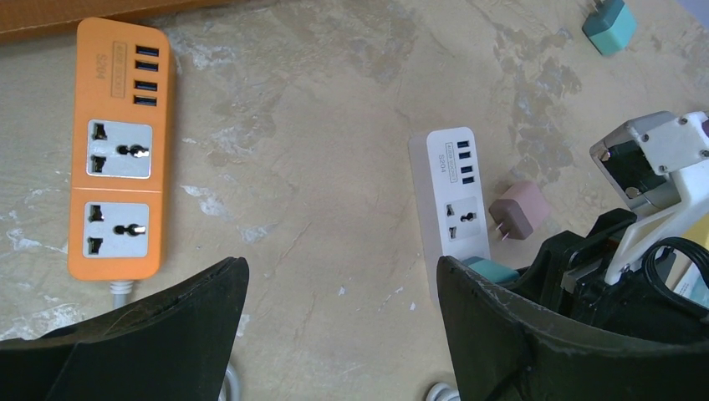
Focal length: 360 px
[request] If the gripper must move away from the teal two-port plug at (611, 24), should it shift left or right in this view?
[reply] Left
[request] With sorted(objs, key=lambda o: -o.x), would the teal two-port plug appear before or after a detection at the image's centre column?
[reply] Before
[request] In a depth map coloured red for near and blue for far, would the teal two-port plug be bluer than the orange power strip?
[reply] Yes
